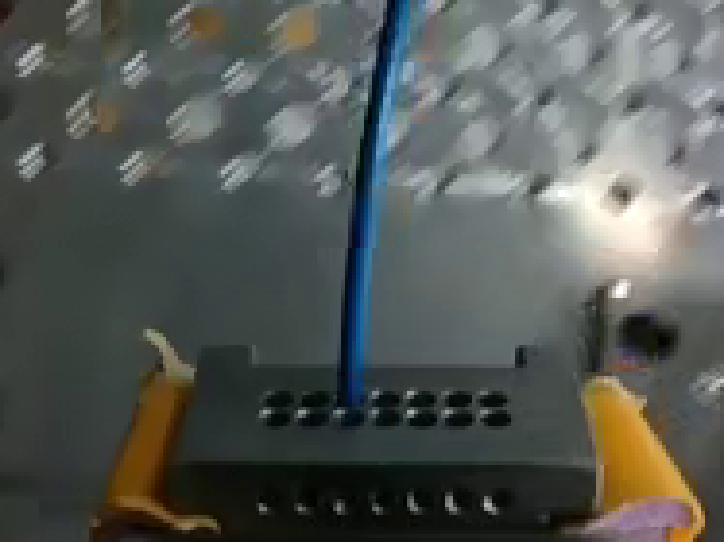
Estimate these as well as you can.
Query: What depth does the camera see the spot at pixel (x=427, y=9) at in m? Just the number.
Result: 0.239
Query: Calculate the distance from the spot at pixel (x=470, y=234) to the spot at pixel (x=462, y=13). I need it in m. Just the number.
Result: 0.046
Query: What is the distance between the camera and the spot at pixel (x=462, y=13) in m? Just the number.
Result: 0.240
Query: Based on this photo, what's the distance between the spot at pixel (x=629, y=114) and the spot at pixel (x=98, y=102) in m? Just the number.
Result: 0.110
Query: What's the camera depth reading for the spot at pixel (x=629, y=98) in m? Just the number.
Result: 0.246
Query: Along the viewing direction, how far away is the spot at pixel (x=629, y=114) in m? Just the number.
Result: 0.246
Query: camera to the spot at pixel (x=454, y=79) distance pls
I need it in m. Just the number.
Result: 0.241
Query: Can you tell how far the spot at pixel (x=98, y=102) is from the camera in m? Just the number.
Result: 0.234
